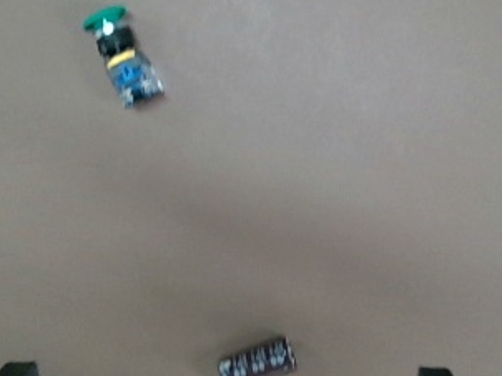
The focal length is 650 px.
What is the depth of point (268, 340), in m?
0.56
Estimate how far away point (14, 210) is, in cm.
55.5
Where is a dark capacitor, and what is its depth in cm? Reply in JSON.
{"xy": [255, 365], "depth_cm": 54.0}
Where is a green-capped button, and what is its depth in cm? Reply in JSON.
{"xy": [120, 57], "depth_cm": 51.0}
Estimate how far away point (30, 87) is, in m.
0.55
